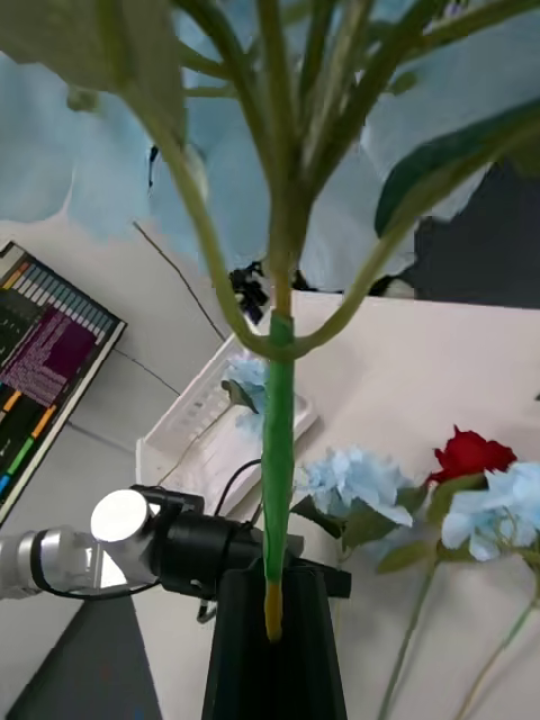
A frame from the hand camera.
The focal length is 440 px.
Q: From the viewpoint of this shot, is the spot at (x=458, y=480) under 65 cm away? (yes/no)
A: Yes
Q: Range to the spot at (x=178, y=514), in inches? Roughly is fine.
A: Approximately 20 in
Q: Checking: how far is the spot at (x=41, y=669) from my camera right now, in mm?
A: Approximately 2581 mm
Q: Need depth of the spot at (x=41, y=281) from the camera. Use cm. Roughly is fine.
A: Approximately 203 cm
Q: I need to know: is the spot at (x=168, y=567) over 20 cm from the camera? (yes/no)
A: Yes
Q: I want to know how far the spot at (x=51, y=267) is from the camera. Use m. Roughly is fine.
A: Approximately 2.08 m
